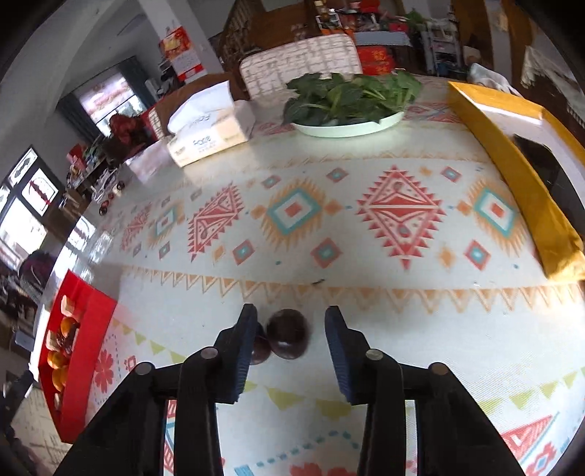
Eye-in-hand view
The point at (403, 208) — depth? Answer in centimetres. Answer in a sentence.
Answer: The point at (403, 208) sits 15.9 centimetres from the camera.
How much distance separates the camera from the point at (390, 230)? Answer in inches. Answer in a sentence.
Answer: From the lens, the point at (390, 230) is about 6.0 inches away.
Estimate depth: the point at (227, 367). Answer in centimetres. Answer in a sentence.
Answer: The camera is separated from the point at (227, 367) by 7.2 centimetres.
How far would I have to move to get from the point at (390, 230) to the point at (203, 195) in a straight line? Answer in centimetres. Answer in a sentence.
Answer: The 3D distance between the point at (390, 230) and the point at (203, 195) comes to 22.6 centimetres.
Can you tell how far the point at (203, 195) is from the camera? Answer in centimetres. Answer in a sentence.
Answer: Along the camera's viewing axis, the point at (203, 195) is 26.9 centimetres out.
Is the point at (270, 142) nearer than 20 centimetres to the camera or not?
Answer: No.
